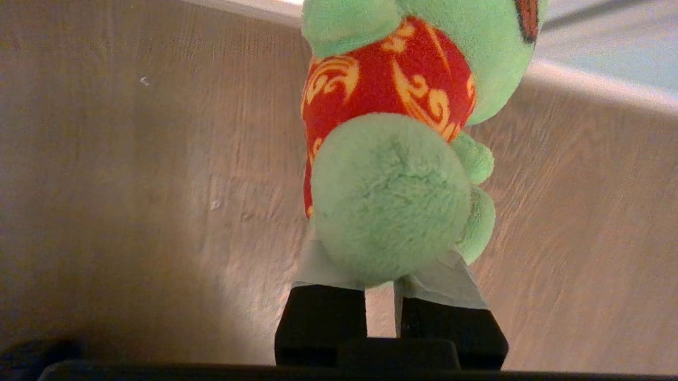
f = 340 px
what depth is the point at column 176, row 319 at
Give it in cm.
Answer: The camera's distance to the point at column 176, row 319 comes out to 55.5 centimetres.
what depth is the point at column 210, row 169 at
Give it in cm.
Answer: The camera's distance to the point at column 210, row 169 comes out to 50.4 centimetres.
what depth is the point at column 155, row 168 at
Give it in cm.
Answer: The camera's distance to the point at column 155, row 168 comes out to 49.3 centimetres.
